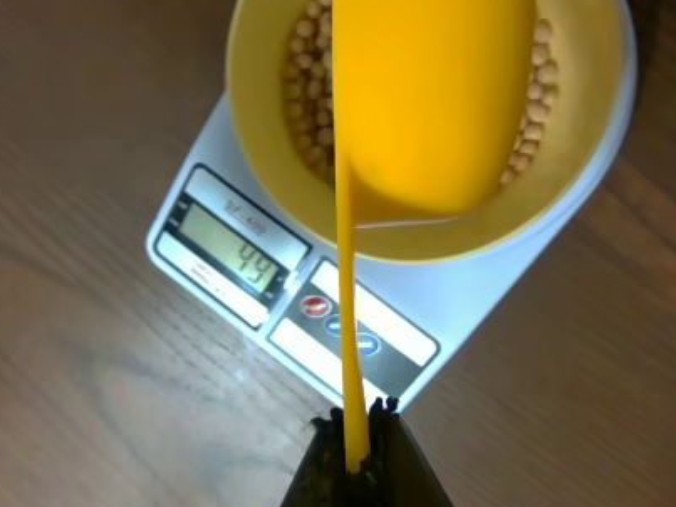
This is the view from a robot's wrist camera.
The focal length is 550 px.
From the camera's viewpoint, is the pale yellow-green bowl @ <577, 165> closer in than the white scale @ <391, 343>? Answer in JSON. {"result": true}
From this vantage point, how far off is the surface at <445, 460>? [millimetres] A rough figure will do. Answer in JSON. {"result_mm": 275}
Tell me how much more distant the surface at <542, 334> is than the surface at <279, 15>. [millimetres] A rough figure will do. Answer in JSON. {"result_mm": 65}
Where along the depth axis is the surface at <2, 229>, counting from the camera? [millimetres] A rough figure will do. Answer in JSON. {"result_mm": 312}
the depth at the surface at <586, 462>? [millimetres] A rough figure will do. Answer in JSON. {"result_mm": 258}
